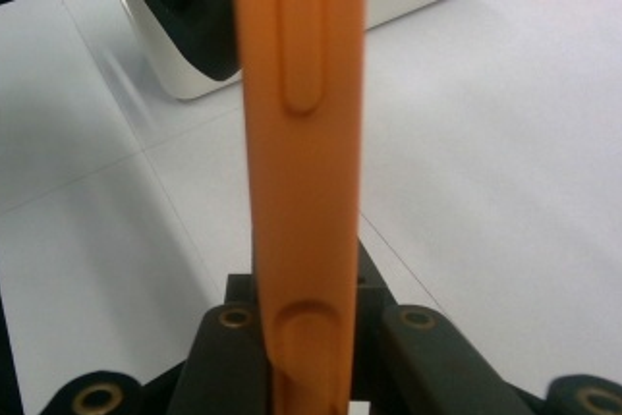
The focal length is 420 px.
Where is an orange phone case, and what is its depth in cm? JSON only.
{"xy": [298, 33], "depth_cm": 4.9}
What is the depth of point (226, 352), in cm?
6.8
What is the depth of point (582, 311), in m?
0.20
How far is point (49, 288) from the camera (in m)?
0.23
